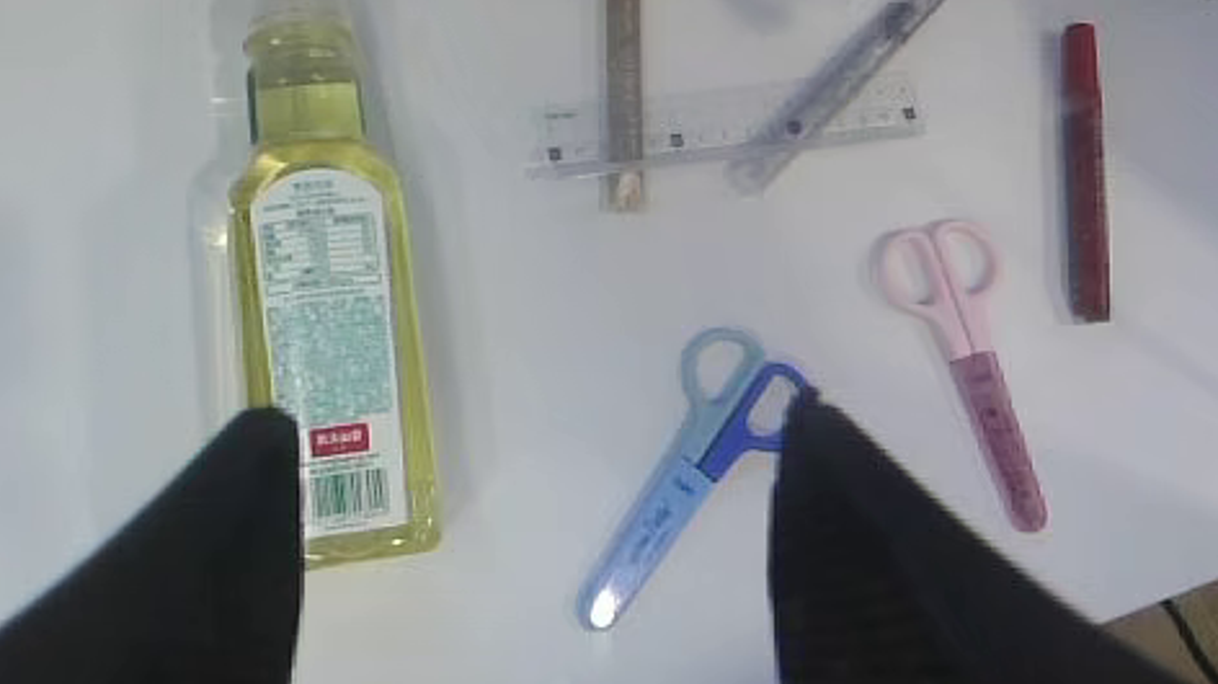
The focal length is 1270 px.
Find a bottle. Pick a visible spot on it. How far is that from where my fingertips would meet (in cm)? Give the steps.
Where the fingertips would meet: pixel (541, 493), depth ~ 12.0 cm
Bottle: pixel (323, 259), depth ~ 41.5 cm
Forward = object depth - fingertip depth = 41.5 - 12.0 = 29.5 cm
Right of the fingertips ~ -6.6 cm
Down from the fingertips ~ 0.1 cm
Straight-line distance = sqrt(forward**2 + right**2 + down**2) = sqrt(29.5**2 + (-6.6)**2 + 0.1**2) = 30.2 cm
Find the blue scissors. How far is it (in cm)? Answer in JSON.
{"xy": [718, 434], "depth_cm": 47.6}
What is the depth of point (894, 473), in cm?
10.3
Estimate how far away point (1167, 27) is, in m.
0.564
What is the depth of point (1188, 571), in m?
0.494
